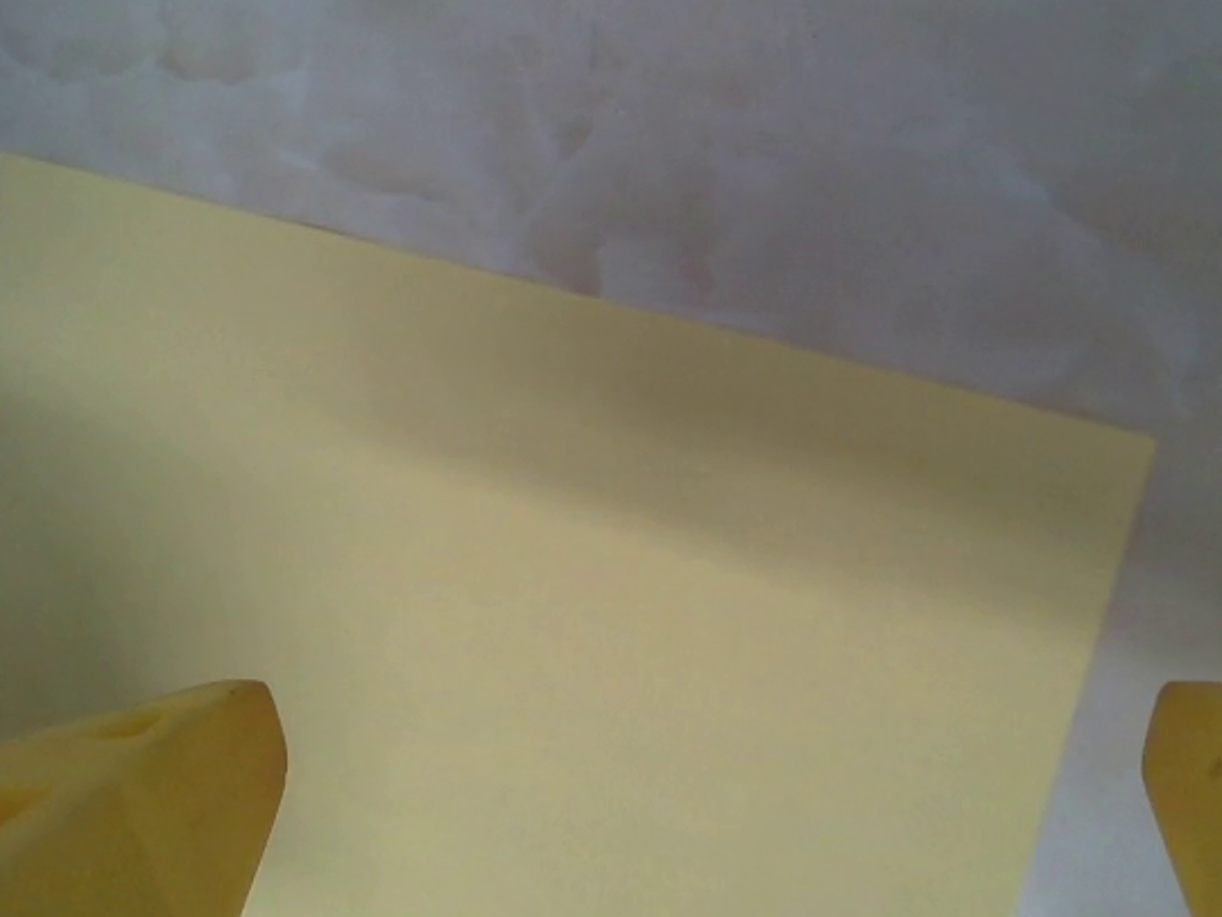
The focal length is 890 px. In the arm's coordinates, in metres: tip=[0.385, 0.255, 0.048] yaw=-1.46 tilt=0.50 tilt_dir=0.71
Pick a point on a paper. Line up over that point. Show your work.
Paper: at (643, 619)
Spot straight below the gripper: (786, 629)
Error right in the image ≈ -0.021 m
Error up in the image ≈ 0.000 m
Image right, in the arm's axes = (cos(yaw), sin(yaw)) = (cos(-1.46), sin(-1.46)) = (0.111, -0.994)
Image up, in the arm's axes = (-sin(yaw), cos(yaw)) = (0.994, 0.111)
Move = error right × image right + error up × image up = -0.021 × (0.111, -0.994) + 0.000 × (0.994, 0.111) = (-0.002, 0.021) m
Target = tip + move = (0.385, 0.255) + (-0.002, 0.021) = (0.383, 0.276) m
Length of the move = √((-0.002)² + 0.021²) = 0.021 m
Already lined up (within 0.02 m)? 0.021 ≥ 0.02, so no
